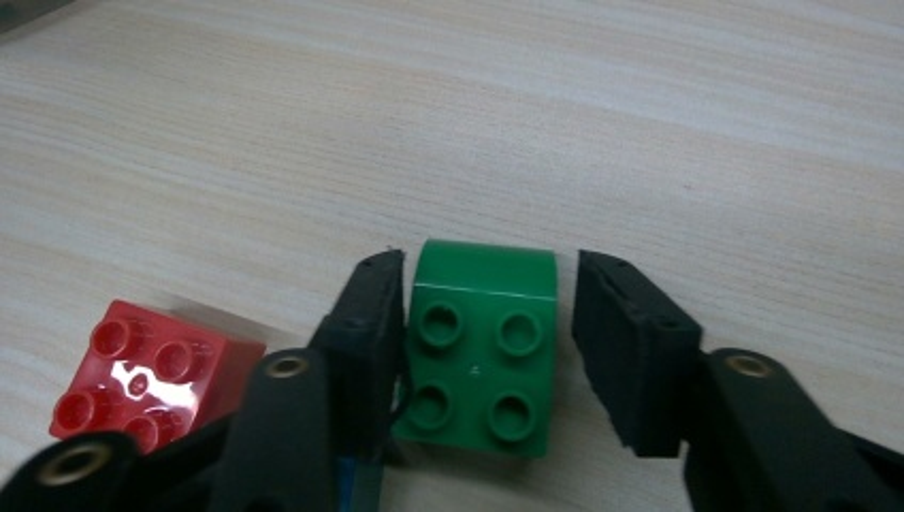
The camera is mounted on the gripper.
> If an object sitting exactly at the photo's centre swapped places with the red brick at pixel (143, 374), which way would that object move, left or right?
Left
> Counting items across the picture from one side, which side, right or left, should you count from for the green brick at pixel (485, 346) to be counted after the red brick at pixel (143, 374)?
Left
